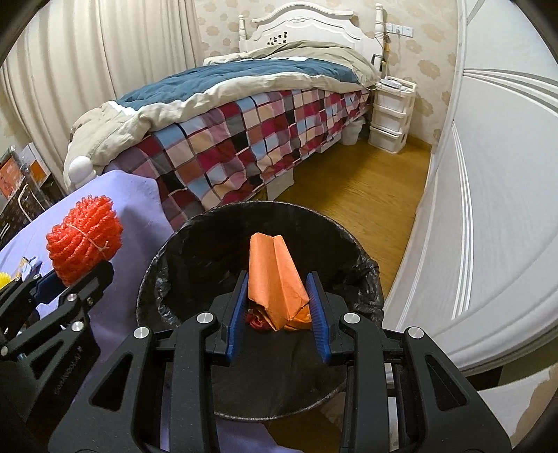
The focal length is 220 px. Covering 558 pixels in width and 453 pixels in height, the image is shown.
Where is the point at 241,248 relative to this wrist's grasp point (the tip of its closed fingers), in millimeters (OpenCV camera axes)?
(-60, 0, 194)

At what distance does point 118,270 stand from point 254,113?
1.986 feet

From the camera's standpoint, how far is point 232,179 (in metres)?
0.658

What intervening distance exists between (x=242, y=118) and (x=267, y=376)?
643mm

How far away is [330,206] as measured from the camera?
43.07 inches

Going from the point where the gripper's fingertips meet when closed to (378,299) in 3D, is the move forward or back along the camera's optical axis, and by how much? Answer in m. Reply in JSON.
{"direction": "forward", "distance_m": 0.056}

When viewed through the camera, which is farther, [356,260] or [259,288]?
[356,260]

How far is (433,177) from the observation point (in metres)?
0.820

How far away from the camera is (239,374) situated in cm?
20.3

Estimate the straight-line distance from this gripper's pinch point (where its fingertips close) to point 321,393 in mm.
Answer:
118

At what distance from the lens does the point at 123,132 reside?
341mm

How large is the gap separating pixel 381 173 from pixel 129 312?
1.442m

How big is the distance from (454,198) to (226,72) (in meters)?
1.087

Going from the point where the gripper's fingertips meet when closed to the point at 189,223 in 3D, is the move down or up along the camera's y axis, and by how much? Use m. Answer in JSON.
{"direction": "up", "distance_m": 0.038}

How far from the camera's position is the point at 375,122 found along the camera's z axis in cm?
137.8

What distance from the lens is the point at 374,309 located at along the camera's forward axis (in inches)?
7.07

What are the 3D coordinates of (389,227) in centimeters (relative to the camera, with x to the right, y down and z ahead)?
(54.5, 1.0, 97.7)

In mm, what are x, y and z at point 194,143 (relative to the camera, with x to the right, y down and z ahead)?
(-220, -212, 502)

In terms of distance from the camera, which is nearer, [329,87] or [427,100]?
[329,87]

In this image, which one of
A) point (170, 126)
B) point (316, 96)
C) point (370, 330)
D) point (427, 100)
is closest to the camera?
point (370, 330)

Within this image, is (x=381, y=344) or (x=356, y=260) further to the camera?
(x=356, y=260)

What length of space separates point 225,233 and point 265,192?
74.6cm

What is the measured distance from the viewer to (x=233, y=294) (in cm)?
9.4

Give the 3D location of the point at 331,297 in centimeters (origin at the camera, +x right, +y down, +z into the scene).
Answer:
(2.4, 3.3, 9.4)

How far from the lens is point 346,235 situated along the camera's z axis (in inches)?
9.75

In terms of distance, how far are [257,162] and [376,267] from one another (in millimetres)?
603

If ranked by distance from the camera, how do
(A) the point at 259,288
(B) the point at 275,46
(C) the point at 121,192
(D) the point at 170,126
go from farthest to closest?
(B) the point at 275,46 → (D) the point at 170,126 → (C) the point at 121,192 → (A) the point at 259,288
